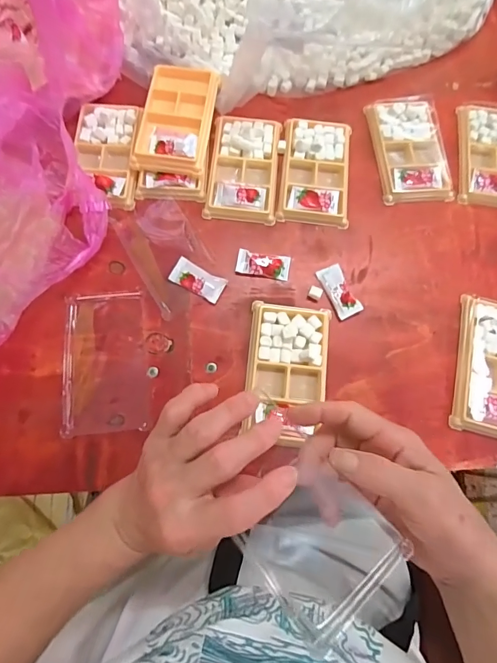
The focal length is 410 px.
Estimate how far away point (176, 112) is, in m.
0.458
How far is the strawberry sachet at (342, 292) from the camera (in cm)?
43.1
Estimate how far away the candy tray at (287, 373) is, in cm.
40.2
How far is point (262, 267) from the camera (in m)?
0.435
